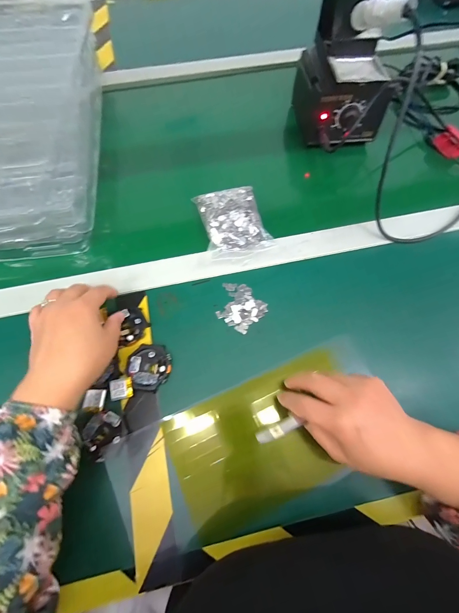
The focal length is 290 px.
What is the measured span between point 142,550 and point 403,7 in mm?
593

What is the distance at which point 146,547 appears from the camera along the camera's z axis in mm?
274

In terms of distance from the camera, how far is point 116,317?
329 mm

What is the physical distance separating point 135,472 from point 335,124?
56.0 cm

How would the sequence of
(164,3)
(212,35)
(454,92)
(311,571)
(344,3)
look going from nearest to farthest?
(311,571), (344,3), (454,92), (164,3), (212,35)

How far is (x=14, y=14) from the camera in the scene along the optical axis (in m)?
0.50

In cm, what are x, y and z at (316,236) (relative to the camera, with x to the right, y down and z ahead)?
(12.3, -9.8, 40.7)

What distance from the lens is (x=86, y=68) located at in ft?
1.58

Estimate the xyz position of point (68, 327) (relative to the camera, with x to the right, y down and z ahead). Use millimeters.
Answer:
(-143, 19, 256)

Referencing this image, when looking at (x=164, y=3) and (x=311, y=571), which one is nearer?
(x=311, y=571)

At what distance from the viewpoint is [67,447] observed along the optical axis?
0.23m

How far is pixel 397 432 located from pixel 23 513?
11.85 inches

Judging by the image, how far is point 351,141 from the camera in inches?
19.65

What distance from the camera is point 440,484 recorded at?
0.797 ft

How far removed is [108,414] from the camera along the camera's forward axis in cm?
31.4

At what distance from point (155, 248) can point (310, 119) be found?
0.34 meters

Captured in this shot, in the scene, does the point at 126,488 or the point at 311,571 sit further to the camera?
the point at 126,488

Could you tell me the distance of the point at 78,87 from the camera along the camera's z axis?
0.44 meters

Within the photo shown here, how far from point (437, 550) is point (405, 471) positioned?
0.174ft

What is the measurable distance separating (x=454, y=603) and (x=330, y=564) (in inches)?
3.31

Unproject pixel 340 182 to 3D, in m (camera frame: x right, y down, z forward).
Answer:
(0.217, -0.242, 0.565)

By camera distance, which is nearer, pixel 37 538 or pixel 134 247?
pixel 37 538

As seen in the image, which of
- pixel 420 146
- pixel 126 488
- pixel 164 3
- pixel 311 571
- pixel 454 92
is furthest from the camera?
pixel 164 3
